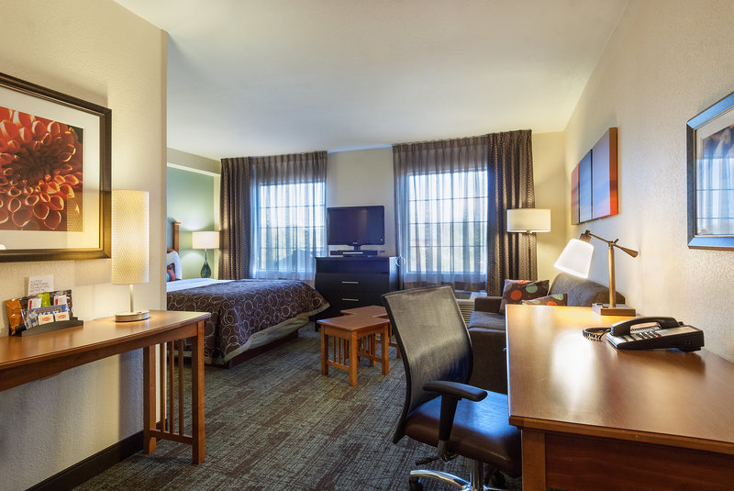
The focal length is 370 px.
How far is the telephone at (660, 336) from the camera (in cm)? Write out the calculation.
Edge pixels: (606, 334), (704, 337)
Actual size across the line of sight ≈ 34.0 cm
Apparent size = √((704 − 606)² + (337 − 334)²) = 98 px
Depth = focal length × actual size / apparent size = 370 × 34.0 / 98 = 128.4 cm
